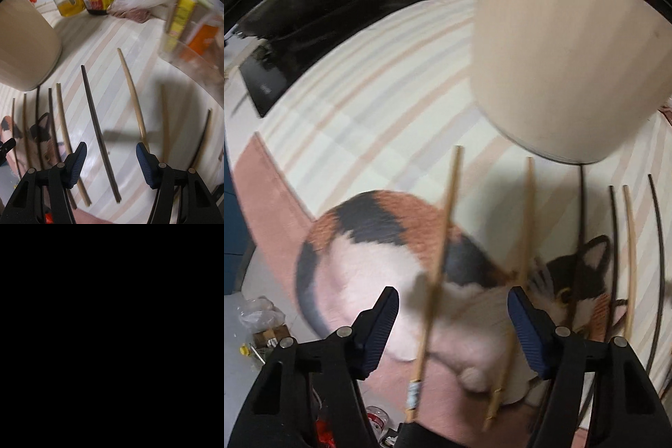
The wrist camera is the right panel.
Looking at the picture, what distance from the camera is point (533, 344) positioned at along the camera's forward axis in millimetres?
67

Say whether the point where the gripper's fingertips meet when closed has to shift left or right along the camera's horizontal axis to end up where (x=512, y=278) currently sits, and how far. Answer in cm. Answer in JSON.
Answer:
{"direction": "right", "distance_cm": 4.4}

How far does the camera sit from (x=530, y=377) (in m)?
0.128

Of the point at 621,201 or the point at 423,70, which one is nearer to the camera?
the point at 621,201

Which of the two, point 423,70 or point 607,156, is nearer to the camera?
point 607,156

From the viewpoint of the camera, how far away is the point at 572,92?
81mm

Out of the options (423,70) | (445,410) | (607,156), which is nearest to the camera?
(445,410)

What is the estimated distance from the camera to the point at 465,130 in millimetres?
164

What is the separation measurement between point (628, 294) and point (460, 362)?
0.527 feet

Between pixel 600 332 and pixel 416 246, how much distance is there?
17.2cm

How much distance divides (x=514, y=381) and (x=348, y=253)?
0.169 metres

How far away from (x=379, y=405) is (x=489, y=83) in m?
0.275

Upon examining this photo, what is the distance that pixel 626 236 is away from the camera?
0.461 feet

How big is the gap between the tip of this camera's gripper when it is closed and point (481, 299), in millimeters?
27

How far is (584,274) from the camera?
0.458 ft

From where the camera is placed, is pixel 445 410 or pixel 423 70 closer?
pixel 445 410

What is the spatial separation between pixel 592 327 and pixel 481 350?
0.097m

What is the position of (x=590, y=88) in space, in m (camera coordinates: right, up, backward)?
(0.070, 0.070, -0.072)

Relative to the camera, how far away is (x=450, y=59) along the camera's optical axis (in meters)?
0.180

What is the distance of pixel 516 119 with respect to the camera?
0.432ft

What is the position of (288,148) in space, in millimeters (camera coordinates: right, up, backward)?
(-178, 86, -177)

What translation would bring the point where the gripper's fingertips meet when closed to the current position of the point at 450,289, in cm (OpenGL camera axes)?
(-0.1, -0.6, -1.6)

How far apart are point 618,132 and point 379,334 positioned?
0.178m

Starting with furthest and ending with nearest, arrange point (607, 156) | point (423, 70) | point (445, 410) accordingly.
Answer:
point (423, 70) > point (607, 156) > point (445, 410)

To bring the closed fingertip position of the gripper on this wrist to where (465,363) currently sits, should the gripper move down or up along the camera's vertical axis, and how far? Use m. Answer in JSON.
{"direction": "down", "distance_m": 0.063}

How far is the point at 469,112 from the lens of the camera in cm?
16.6

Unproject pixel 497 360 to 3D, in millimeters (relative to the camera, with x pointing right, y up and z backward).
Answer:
(37, -102, -133)
